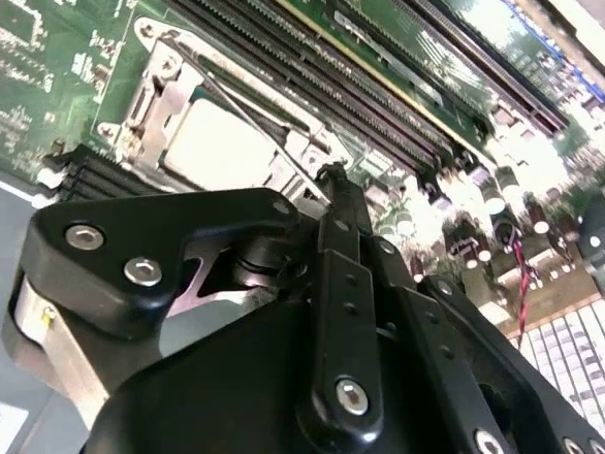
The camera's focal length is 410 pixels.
Tell me if the cpu at x=222, y=141 is farther away than pixel x=420, y=339. Return a boolean.
true
Tell me the distance from the viewpoint to pixel x=48, y=256.
About 7.0 cm from the camera.
Next: pixel x=342, y=293 or pixel x=495, y=189, which is closer to the camera?
Closer: pixel x=342, y=293
